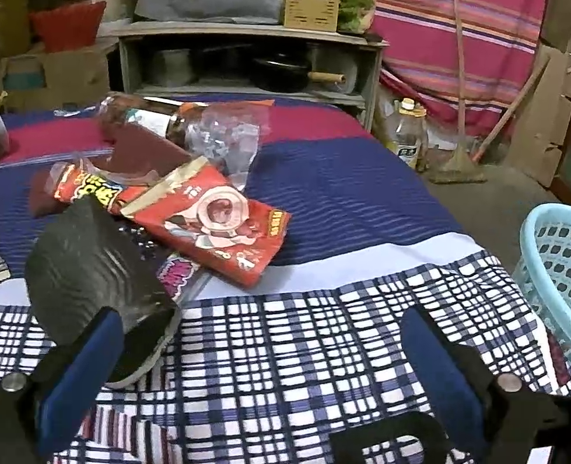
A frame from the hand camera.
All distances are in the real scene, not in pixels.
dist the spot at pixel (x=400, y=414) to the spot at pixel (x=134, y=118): 33.7 cm
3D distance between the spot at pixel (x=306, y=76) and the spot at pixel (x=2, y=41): 90.2 cm
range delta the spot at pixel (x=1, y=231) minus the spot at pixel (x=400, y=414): 7.2 cm
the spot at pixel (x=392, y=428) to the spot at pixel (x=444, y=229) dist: 17.8 cm
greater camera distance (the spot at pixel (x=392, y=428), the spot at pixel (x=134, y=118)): the spot at pixel (x=134, y=118)
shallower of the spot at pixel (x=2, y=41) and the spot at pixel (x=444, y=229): the spot at pixel (x=444, y=229)
